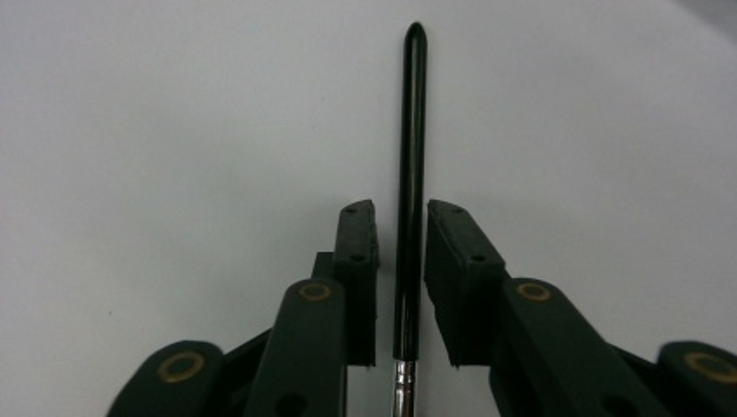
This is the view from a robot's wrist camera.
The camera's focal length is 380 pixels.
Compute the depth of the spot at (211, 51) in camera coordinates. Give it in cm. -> 12.5 centimetres
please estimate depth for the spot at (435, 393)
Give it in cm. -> 11.3 centimetres
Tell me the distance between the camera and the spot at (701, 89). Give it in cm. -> 11.9 centimetres
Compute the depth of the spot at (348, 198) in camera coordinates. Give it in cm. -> 11.9 centimetres
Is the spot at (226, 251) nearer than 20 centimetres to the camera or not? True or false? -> true
